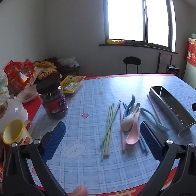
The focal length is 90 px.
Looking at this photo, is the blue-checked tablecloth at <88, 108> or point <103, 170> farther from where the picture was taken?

the blue-checked tablecloth at <88, 108>

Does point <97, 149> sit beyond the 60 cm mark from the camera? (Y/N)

N

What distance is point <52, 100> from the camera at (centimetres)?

28.7 cm

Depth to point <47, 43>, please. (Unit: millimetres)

1002 mm

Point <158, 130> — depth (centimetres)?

25.0 cm

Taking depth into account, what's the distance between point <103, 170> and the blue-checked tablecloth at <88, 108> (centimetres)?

24.5 cm

